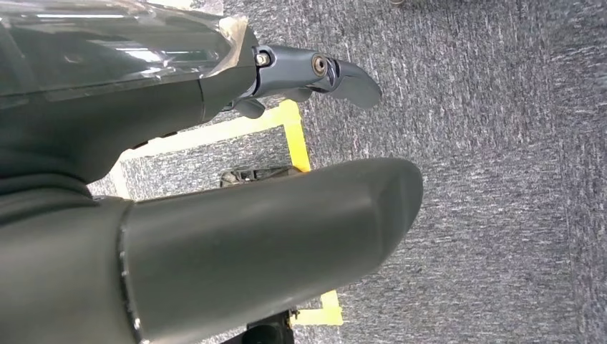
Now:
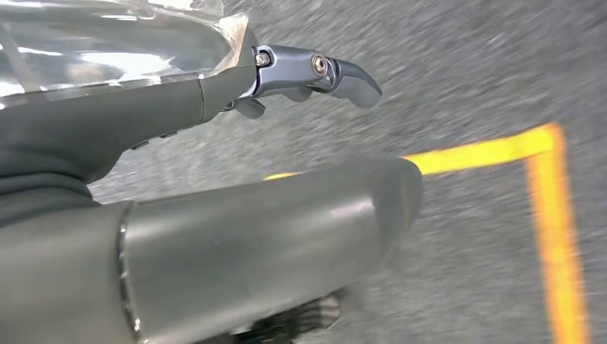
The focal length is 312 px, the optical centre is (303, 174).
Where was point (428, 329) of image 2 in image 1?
[397, 268]
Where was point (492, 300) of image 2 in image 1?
[453, 237]
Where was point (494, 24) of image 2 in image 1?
out of view
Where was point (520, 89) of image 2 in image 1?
[474, 33]
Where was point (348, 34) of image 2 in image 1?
out of view
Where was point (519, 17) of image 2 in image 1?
out of view
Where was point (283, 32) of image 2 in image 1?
out of view
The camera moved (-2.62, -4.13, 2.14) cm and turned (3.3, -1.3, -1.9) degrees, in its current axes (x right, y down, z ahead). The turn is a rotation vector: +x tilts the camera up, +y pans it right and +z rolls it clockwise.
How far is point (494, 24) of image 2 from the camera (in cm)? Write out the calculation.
In image 1: out of view, so can't triangulate
Estimated depth ~ 32.1 cm
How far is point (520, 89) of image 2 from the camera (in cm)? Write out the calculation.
In image 1: (474, 33)
Lens distortion: small
With the camera's turn undone = (474, 33) rotated by (-3.3, 1.3, 1.9) degrees = (483, 58)
Parallax in x = 483 - 520 = -37 px
Pixels from centre = 483 - 303 = 180 px
Depth = (focal length * move right - pixels from centre * move ahead) / parallax = (312 * (-2.62) - 180 * 2.14) / (-37) = (-817.44 - 385.2) / (-37) = -1202.64 / (-37) = 32.5 cm
